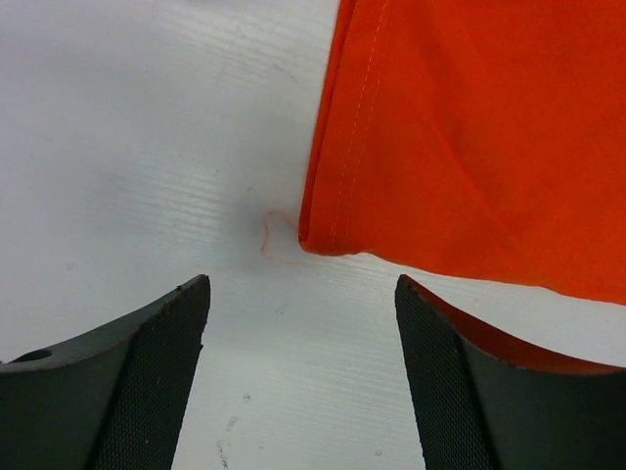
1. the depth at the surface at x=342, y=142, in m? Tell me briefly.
Approximately 0.171 m.
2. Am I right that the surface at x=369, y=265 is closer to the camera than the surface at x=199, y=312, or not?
no
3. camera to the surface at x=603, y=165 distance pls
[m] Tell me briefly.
Roughly 0.180 m from the viewpoint.
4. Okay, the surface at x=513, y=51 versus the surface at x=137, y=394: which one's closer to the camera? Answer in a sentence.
The surface at x=137, y=394 sits closer.
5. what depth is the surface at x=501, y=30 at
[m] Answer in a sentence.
It's roughly 0.159 m from the lens.
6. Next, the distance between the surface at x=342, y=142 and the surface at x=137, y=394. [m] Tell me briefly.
Around 0.126 m.
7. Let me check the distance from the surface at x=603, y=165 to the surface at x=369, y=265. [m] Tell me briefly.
Estimated: 0.122 m.
